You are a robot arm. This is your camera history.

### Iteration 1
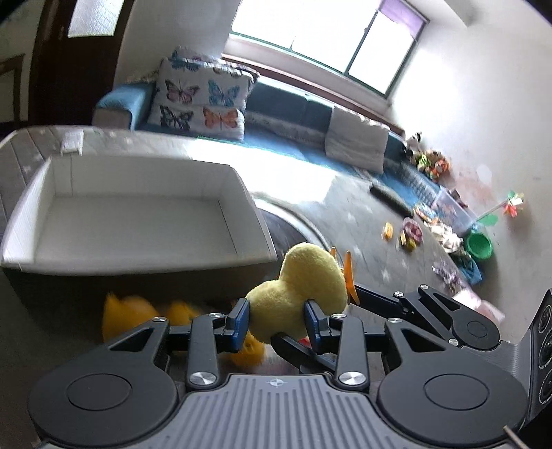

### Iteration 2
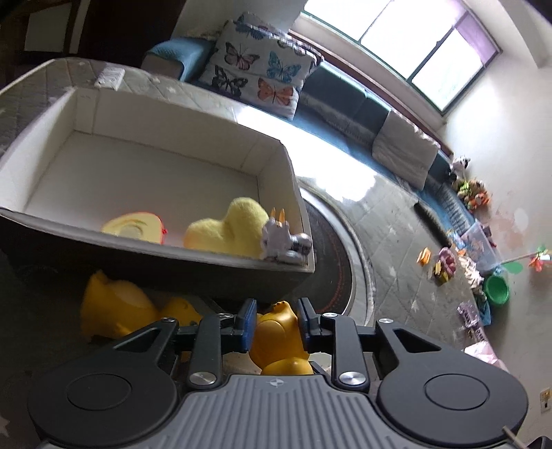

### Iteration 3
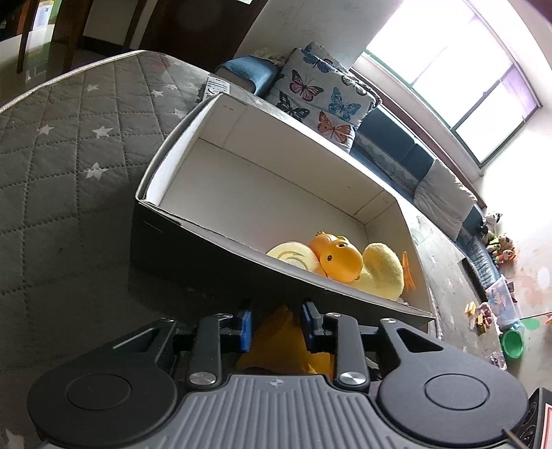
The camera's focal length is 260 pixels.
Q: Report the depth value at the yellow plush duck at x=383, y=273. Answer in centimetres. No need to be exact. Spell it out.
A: Twenty-three centimetres.
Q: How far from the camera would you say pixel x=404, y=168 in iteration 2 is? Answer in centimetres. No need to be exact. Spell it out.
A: One hundred eighty-two centimetres.
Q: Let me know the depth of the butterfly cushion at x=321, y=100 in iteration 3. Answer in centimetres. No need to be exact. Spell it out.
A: One hundred thirty-five centimetres.
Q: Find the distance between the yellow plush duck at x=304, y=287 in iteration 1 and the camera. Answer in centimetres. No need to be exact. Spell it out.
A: Fifteen centimetres.
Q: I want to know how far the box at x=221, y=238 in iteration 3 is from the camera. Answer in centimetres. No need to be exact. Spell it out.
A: Fourteen centimetres.
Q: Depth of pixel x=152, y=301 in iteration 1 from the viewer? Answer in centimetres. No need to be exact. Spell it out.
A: Twenty-three centimetres.
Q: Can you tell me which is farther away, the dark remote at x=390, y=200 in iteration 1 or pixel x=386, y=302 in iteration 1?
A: The dark remote at x=390, y=200 in iteration 1.
